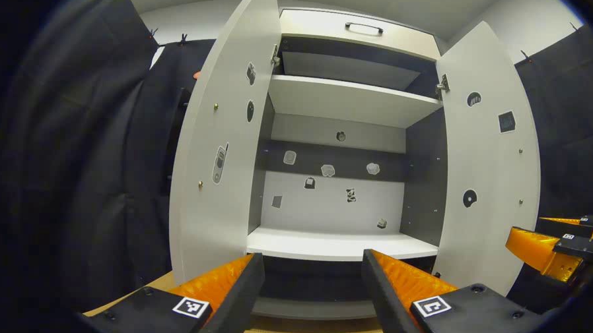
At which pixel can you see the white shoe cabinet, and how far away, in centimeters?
[347, 99], 56.1 centimeters
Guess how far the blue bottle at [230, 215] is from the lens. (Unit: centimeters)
I can't spot any blue bottle.
